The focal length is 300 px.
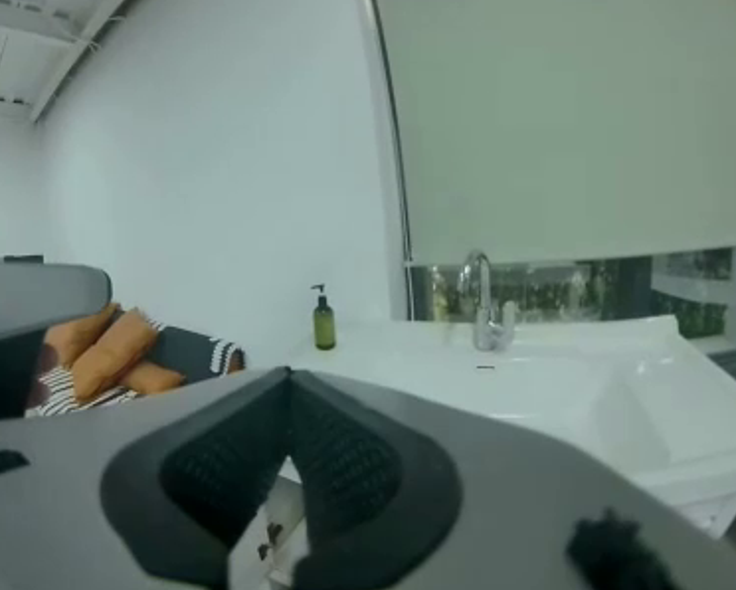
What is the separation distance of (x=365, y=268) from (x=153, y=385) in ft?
3.440

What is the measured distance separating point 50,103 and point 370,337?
3.922 m

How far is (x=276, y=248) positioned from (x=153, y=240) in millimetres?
808

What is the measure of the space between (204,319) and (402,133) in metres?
1.113

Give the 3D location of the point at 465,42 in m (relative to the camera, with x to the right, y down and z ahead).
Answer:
(0.363, -0.771, 0.744)

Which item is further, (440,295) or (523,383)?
(440,295)

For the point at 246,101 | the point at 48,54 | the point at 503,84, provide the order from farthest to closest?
1. the point at 48,54
2. the point at 246,101
3. the point at 503,84

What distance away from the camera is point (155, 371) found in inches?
45.75

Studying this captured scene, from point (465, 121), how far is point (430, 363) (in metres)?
0.709

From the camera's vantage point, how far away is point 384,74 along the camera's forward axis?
0.836 metres

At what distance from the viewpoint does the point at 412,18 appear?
761 millimetres

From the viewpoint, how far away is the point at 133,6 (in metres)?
0.923

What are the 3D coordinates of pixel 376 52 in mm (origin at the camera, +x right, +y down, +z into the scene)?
(69, -787, 789)

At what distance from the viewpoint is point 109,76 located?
112.5cm

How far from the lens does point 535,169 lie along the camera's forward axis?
81.3 centimetres

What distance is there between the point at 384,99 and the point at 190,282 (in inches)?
43.45

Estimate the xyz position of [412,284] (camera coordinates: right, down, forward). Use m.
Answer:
(0.152, -0.035, 1.043)

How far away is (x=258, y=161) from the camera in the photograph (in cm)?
91.6

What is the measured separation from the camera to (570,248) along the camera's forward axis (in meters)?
0.846

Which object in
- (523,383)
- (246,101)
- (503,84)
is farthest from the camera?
(246,101)

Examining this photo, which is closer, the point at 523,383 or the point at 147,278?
the point at 523,383

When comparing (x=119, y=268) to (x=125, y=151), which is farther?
(x=119, y=268)

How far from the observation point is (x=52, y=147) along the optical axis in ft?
5.474
